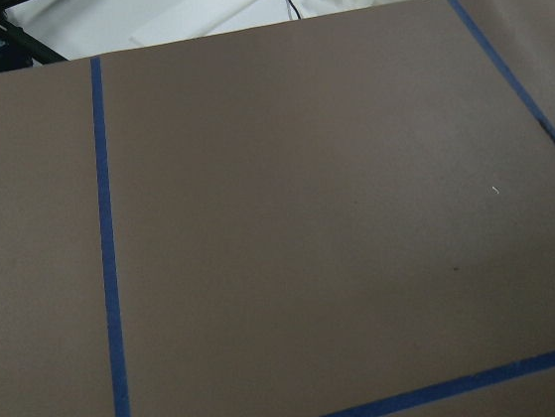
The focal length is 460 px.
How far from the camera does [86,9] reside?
0.693m

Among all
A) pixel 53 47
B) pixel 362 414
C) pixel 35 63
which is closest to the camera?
pixel 362 414

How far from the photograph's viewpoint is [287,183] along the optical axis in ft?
1.313

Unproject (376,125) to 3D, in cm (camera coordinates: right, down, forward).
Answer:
(9.2, -7.7, 43.1)

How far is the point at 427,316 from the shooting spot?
339mm

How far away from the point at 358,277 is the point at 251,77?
231 mm

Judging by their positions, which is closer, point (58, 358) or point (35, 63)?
point (58, 358)

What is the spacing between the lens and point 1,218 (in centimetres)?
38.5

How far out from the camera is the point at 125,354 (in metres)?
0.327

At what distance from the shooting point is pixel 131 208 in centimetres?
38.9

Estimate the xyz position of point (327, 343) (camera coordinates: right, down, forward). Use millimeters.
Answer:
(35, 96, 330)

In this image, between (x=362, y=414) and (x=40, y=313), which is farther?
(x=40, y=313)

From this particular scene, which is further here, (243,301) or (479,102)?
(479,102)

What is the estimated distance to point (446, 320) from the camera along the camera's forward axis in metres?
0.337

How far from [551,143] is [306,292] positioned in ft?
0.867

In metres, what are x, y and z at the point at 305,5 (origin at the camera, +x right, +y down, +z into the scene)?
(0.041, -0.299, 0.684)

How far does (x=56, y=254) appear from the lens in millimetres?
368

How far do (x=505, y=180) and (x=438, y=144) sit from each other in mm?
64

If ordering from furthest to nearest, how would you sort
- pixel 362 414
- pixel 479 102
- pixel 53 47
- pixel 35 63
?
pixel 53 47, pixel 35 63, pixel 479 102, pixel 362 414

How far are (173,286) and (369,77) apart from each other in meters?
0.278

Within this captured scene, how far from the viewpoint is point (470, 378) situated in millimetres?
316

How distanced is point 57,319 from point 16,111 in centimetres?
22.5

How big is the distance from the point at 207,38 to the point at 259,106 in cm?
11.4
